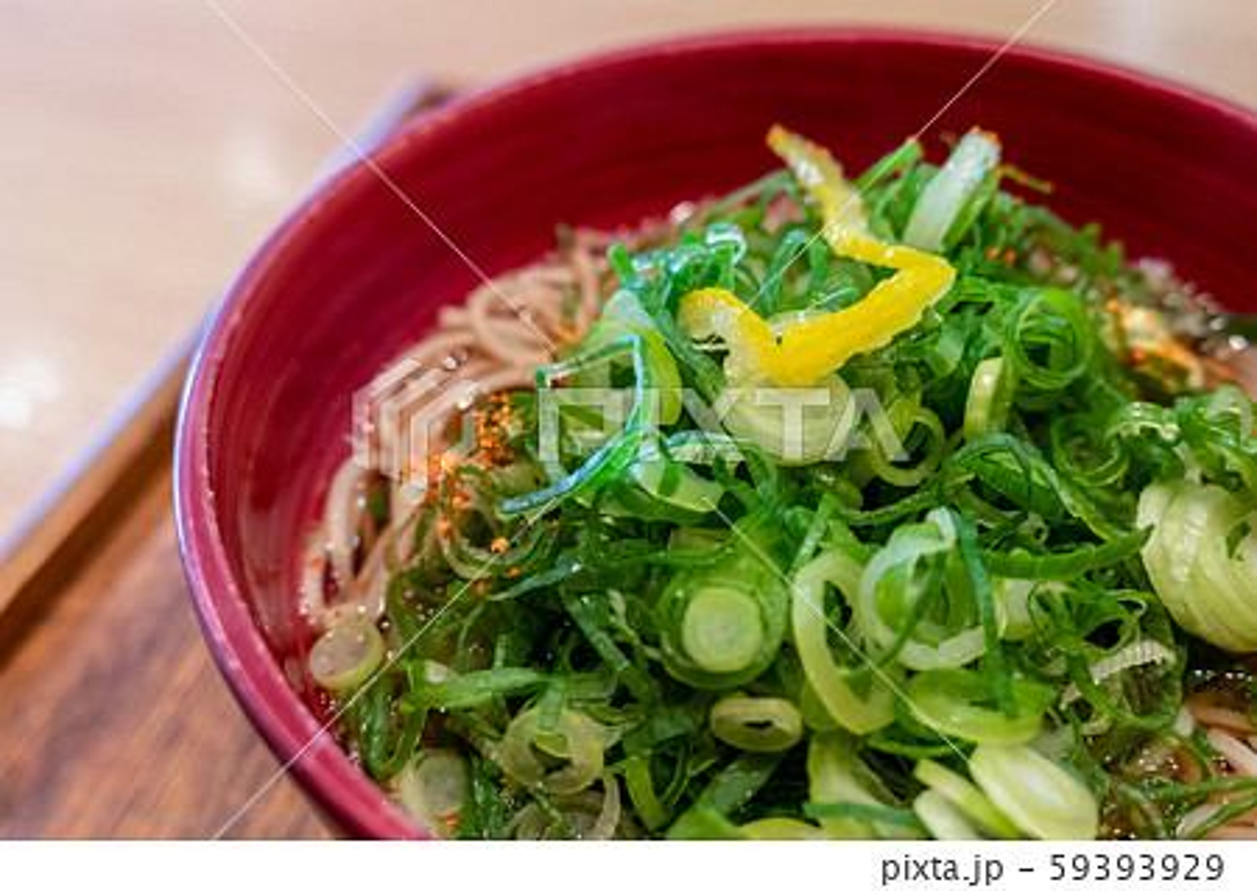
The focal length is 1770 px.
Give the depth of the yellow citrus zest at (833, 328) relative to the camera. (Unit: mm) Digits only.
193
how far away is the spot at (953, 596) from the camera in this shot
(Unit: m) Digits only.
0.185
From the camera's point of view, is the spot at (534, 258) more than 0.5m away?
no
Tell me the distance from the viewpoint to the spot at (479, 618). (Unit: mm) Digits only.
201
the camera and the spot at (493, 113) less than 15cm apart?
no
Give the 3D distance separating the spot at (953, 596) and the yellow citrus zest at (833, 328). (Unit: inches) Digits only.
1.3
